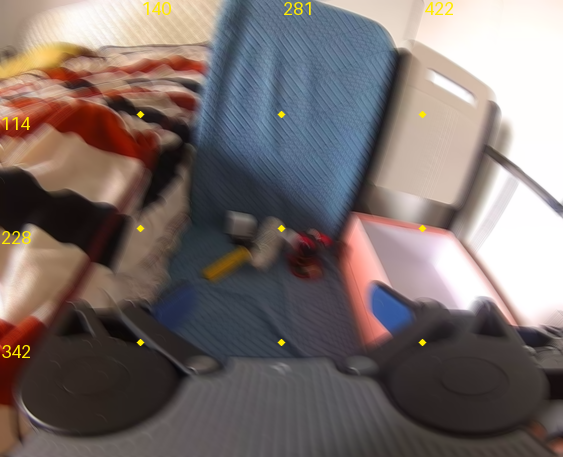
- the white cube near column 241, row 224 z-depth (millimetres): 586
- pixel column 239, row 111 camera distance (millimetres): 489
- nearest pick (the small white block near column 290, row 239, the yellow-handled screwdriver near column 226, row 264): yellow-handled screwdriver
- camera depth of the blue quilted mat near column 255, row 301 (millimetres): 462
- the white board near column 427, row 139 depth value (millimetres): 525
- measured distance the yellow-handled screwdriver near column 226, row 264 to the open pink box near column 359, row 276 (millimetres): 254
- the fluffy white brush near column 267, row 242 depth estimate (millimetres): 541
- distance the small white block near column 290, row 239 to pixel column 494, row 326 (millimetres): 537
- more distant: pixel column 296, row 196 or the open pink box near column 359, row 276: pixel column 296, row 196
